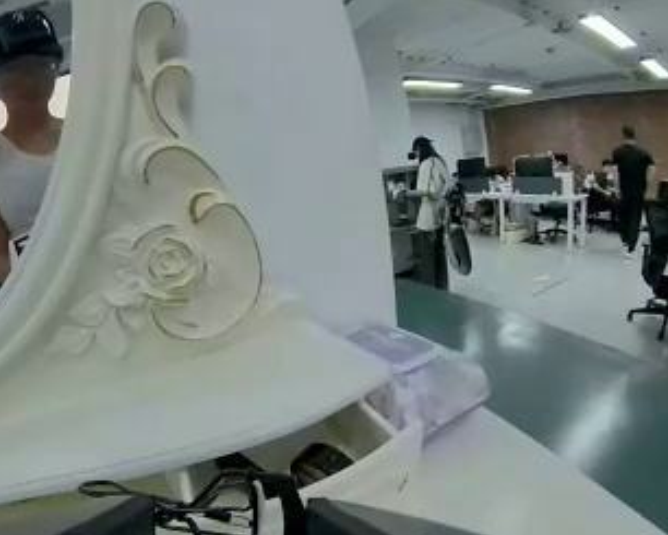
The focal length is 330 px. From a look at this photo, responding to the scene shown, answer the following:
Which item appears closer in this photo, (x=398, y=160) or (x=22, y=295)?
(x=22, y=295)

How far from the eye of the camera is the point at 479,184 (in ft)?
16.57

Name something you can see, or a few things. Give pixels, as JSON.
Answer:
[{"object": "black eyelash curler", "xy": [247, 531]}]

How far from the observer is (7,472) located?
0.417 feet

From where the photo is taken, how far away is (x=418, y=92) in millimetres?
4636

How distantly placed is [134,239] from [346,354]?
0.20 meters

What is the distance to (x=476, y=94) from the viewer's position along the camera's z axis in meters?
5.01

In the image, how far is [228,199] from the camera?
0.28 m

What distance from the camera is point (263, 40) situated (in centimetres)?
31.7

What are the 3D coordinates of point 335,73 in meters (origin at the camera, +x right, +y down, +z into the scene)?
(0.010, -0.222, 0.374)

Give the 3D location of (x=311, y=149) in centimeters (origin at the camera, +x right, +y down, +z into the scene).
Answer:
(-2.1, -12.7, 36.1)

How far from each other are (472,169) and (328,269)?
528.8cm

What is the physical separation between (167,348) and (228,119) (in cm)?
22.5

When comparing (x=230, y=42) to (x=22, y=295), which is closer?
(x=22, y=295)

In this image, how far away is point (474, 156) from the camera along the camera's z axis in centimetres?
529.0

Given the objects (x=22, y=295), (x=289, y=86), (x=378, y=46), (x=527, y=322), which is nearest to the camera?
(x=22, y=295)

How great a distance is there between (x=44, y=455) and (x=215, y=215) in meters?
0.24

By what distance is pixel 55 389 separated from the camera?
217 mm
